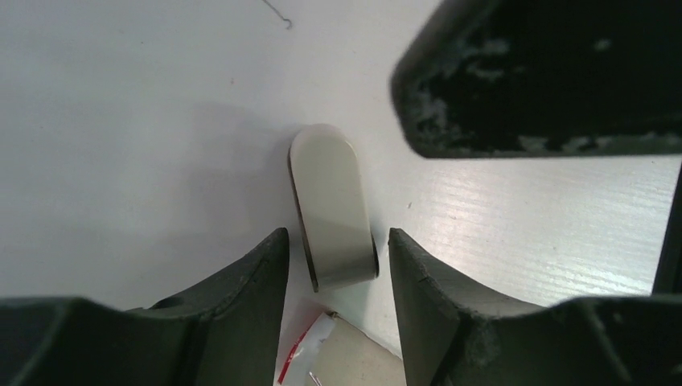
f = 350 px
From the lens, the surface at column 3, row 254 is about 13.8 centimeters away.
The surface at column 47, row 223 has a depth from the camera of 14.0 centimeters.
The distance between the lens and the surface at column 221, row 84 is 14.7 centimeters.
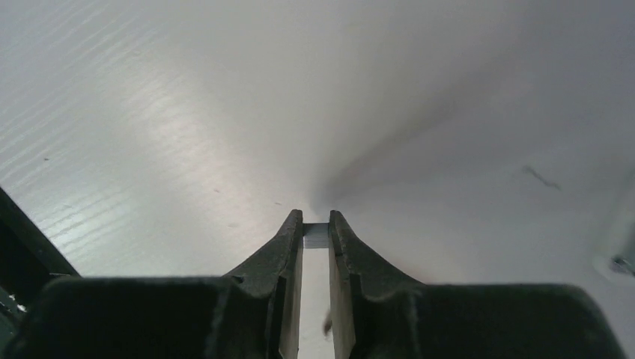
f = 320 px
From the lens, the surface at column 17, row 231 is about 17.4 centimeters away.
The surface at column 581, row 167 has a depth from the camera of 15.7 centimeters.
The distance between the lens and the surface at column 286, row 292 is 6.8 centimeters.
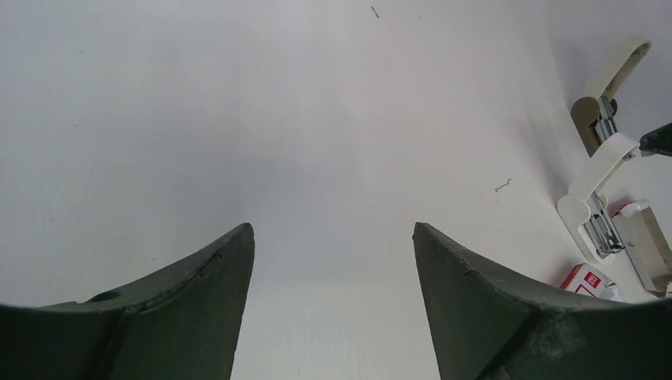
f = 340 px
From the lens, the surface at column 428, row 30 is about 31.6 centimeters away.
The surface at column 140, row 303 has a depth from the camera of 6.8 centimeters.
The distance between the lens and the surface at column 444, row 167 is 27.2 centimeters.
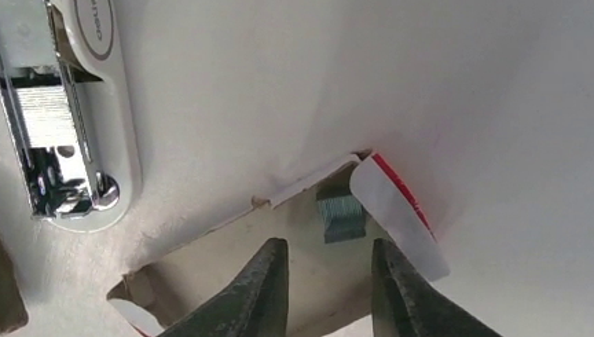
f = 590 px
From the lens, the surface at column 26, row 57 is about 13.0 centimeters away.
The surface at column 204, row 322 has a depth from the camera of 9.2 centimeters.
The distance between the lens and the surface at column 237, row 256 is 15.6 centimeters.
